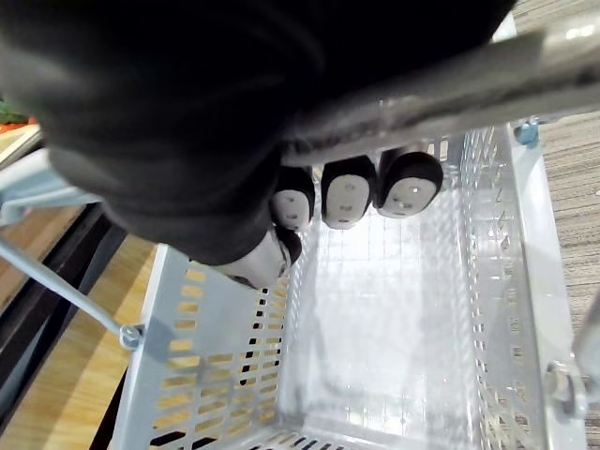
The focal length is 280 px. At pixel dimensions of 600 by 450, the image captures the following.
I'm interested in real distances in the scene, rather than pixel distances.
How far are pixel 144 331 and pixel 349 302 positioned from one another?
22.4 cm

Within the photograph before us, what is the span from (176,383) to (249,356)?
0.09m

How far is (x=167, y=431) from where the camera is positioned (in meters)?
0.21

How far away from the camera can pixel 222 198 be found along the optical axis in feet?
0.20

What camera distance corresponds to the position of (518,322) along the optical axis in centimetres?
13.5

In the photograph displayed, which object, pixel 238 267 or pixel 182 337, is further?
pixel 182 337

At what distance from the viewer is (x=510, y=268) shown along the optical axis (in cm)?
15.6

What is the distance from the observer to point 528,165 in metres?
0.14

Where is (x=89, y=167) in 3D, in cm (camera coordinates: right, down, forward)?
(-3.8, -1.3, 5.3)

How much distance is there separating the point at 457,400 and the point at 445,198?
22.6 cm

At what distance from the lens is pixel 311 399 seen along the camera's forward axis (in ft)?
1.08

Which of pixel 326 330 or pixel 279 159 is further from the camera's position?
pixel 326 330

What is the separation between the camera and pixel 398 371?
30.3 cm

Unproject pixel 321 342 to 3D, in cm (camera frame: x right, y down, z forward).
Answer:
(3.4, 13.0, 34.2)

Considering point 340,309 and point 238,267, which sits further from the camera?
point 340,309

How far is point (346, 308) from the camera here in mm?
342

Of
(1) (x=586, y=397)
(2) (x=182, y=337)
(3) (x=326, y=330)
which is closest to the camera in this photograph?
(1) (x=586, y=397)

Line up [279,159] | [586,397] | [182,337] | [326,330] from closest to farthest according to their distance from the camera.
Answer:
[279,159] < [586,397] < [182,337] < [326,330]

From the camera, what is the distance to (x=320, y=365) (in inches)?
13.18

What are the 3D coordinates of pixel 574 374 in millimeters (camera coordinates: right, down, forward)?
(104, 51, 101)

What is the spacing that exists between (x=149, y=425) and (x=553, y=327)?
0.25 meters

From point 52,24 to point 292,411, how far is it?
37.8 centimetres

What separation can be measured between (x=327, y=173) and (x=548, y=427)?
0.13 m
